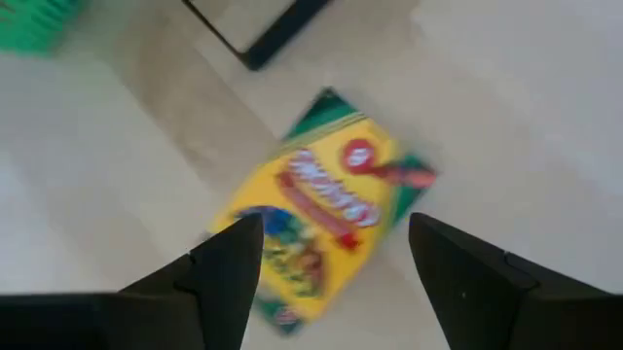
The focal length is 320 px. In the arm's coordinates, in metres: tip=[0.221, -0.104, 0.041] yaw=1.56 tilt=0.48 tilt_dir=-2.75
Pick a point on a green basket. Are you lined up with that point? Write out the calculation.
Green basket: pixel (33, 18)
Where the gripper would land: (350, 219)
Gap right in the image ≈ -0.181 m
Gap up in the image ≈ 0.113 m
Image right, in the arm's axes = (cos(yaw), sin(yaw)) = (cos(1.56), sin(1.56)) = (0.011, 1.000)
Image up, in the arm's axes = (-sin(yaw), cos(yaw)) = (-1.000, 0.011)
Move = gap right × image right + gap up × image up = -0.181 × (0.011, 1.000) + 0.113 × (-1.000, 0.011) = (-0.115, -0.180) m
New position = tip + move = (0.221, -0.104) + (-0.115, -0.180) = (0.106, -0.284) m
Length of the move = √((-0.115)² + (-0.180)²) = 0.214 m
Lined up (within 0.02 m)? 0.214 ≥ 0.02, so no
